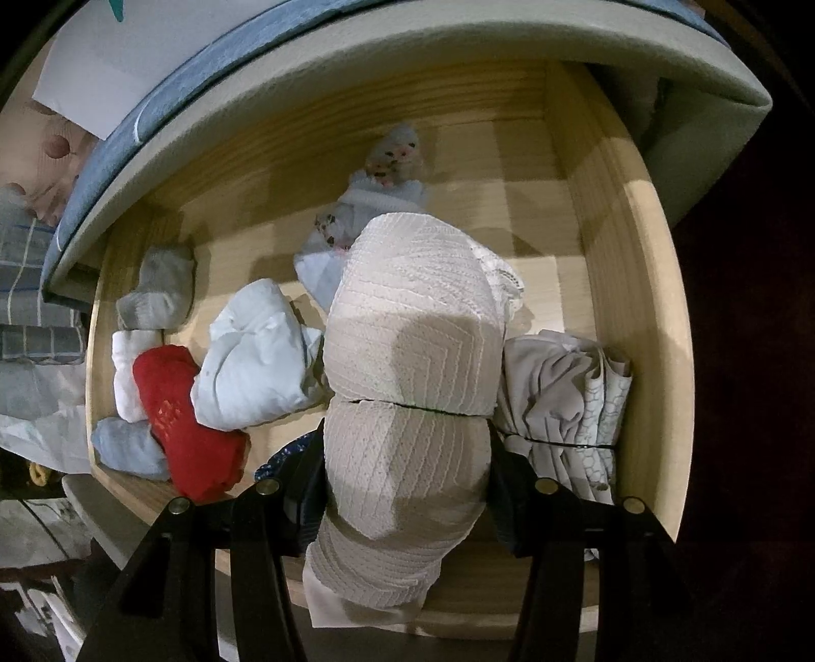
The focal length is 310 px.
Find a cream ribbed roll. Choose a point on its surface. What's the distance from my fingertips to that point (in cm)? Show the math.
Where the fingertips would meet: at (409, 431), depth ≈ 12.9 cm
Cream ribbed roll: at (408, 387), depth ≈ 9.6 cm
Forward = object depth - fingertip depth = 9.6 - 12.9 = -3.3 cm
Right of the fingertips ≈ -0.1 cm
Down from the fingertips ≈ -2.3 cm
Distance = √(forward² + right² + down²) = √((-3.3)² + (-0.1)² + (-2.3)²) = 4.0 cm
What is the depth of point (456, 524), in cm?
9.2
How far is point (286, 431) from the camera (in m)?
0.189
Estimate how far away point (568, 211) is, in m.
0.152
